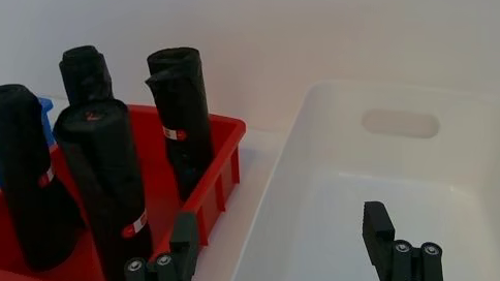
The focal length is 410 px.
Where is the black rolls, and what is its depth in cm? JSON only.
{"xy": [108, 186], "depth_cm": 27.4}
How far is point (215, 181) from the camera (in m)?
0.367
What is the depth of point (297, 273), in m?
0.351
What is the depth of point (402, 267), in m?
0.131
